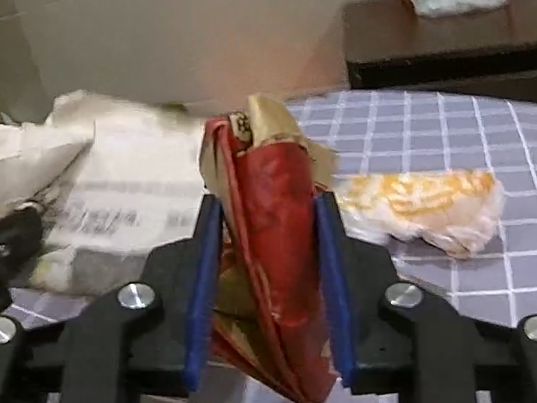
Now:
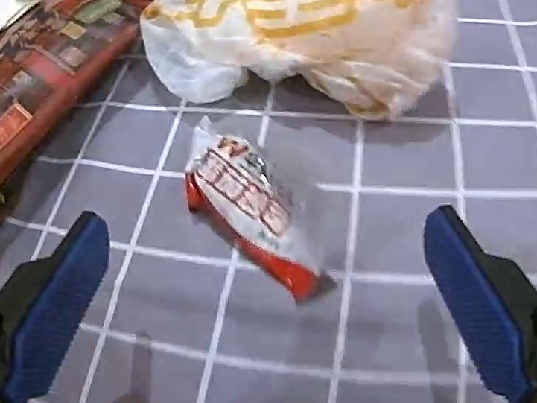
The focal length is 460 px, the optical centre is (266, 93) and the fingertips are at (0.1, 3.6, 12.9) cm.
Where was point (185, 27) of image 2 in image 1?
[350, 210]
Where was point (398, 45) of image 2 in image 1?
[475, 216]
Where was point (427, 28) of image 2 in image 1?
[489, 206]
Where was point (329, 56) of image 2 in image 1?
[438, 224]
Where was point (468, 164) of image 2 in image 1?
[514, 276]
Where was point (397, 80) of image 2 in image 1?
[474, 235]
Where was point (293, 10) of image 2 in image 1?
[417, 201]
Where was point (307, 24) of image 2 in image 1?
[425, 209]
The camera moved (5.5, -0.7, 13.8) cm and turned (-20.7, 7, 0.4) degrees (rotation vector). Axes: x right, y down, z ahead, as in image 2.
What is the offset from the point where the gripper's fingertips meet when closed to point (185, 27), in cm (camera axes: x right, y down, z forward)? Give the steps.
Same point in image 1: (350, 210)
Lens distortion: too large to triangulate
Depth ≈ 18.7 cm
Right of the camera = (x - centre x) * depth / focal length = (185 - 266) * 18.7 / 460 = -3.3 cm
Down from the camera = (y - centre y) * depth / focal length = (27 - 93) * 18.7 / 460 = -2.7 cm
From the fingertips = (right, down, depth) - fingertips = (-3.3, -2.7, 18.7) - (0.1, 3.6, 12.9) = (-3.4, -6.3, 5.8) cm
Is that point where the fingertips would close? no
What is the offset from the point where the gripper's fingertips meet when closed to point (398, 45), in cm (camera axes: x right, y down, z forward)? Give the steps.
Same point in image 1: (475, 216)
Lens distortion: too large to triangulate
Depth ≈ 15.4 cm
Right of the camera ≈ 4.6 cm
Down from the camera ≈ -1.7 cm
From the fingertips = (right, down, depth) - fingertips = (4.6, -1.7, 15.4) - (0.1, 3.6, 12.9) = (4.5, -5.3, 2.5) cm
Is that point where the fingertips would close? no
